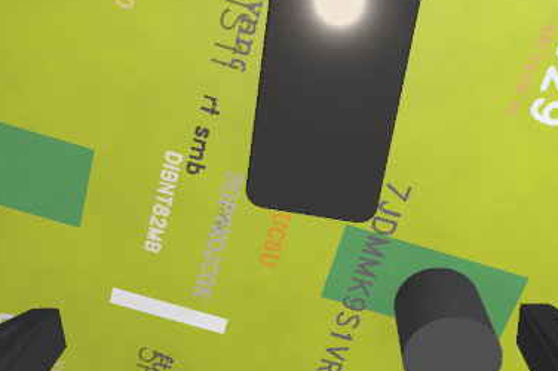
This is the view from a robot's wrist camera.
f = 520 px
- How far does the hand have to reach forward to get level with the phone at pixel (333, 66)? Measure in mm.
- About 185 mm.
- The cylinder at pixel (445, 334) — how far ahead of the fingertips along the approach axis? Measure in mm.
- I'd say 142 mm.
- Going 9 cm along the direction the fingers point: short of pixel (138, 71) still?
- Yes
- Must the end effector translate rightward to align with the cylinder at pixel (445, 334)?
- Yes
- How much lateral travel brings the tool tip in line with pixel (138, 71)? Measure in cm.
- Roughly 9.8 cm to the left for pixel (138, 71).
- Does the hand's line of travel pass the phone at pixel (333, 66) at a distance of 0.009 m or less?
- No
